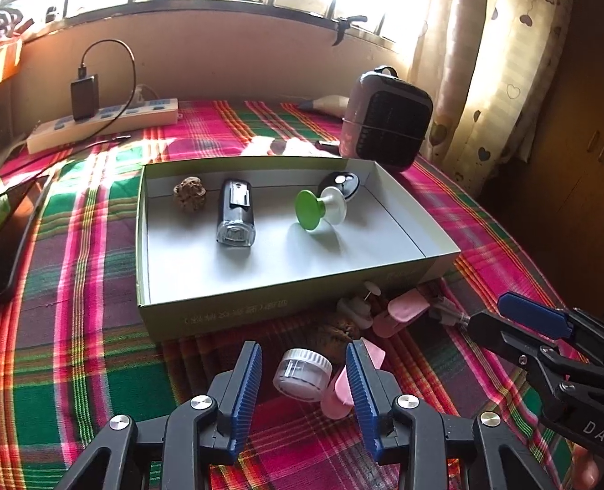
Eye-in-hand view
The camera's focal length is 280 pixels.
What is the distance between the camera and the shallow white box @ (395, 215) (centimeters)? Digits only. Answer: 28.5
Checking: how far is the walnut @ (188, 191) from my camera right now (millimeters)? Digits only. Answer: 201
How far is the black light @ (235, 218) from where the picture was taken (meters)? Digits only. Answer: 0.195
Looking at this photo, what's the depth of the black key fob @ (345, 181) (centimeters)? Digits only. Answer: 26.7
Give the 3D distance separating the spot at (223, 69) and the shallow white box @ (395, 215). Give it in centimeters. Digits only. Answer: 45.4
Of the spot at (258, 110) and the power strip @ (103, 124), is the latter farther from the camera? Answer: nope
